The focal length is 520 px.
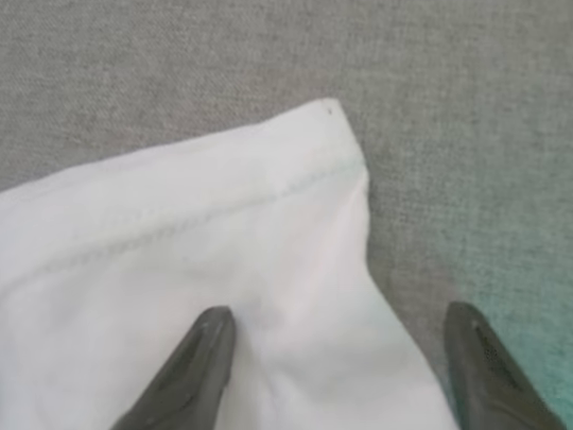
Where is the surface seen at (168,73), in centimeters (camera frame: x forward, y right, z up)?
(14.2, -3.0, 3.6)

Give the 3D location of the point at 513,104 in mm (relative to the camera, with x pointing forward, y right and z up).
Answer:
(121, 53, 26)

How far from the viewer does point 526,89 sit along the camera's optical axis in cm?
12.2

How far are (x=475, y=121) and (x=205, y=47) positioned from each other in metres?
0.072

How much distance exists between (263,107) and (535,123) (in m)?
0.064

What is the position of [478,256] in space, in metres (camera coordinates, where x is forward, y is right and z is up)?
(0.109, 0.041, -0.009)

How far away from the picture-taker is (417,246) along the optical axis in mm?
111

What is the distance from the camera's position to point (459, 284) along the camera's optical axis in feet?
0.350

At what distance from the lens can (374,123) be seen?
12.5 centimetres

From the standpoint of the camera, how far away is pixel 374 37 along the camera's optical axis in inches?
5.34

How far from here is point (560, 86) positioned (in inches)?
4.76

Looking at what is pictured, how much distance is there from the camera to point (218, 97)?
13.7 cm

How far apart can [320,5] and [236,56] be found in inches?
1.03

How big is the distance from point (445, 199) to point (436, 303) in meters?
0.024

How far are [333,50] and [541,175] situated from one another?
0.060 m

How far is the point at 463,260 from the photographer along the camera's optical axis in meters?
0.109

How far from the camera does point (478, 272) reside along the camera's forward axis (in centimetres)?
10.7
